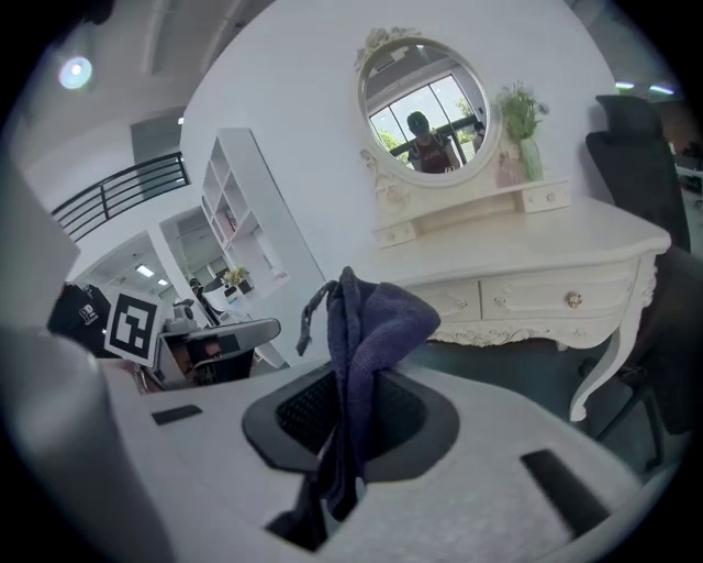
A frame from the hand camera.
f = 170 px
Question: Can you see the dark purple fabric cloth? Yes or no?
Answer: Yes.

Question: Which object has the greater depth, pixel column 255, row 278 or pixel column 348, row 199?
Answer: Pixel column 255, row 278.

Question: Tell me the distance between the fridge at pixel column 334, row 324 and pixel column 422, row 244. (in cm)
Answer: I don't see a fridge.

Question: Pixel column 309, row 228 or pixel column 240, row 273, which one's closer?
Answer: Pixel column 309, row 228.

